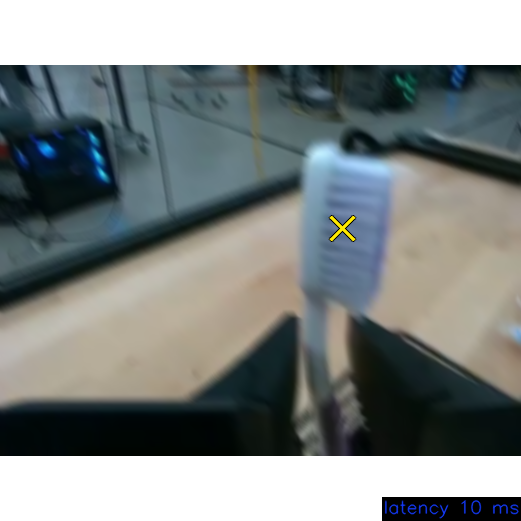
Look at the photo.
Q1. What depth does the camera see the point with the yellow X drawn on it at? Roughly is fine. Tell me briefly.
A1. 3 inches from the camera.

